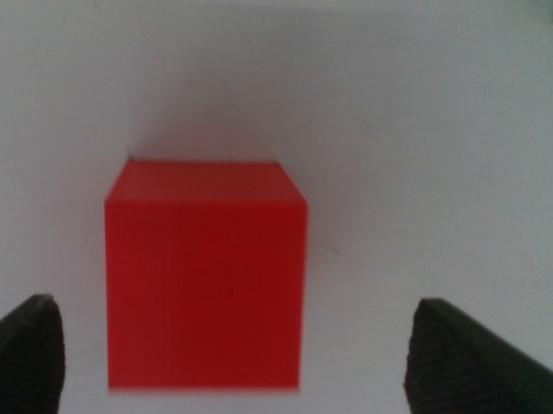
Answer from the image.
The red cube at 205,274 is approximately 0.05 metres in width.
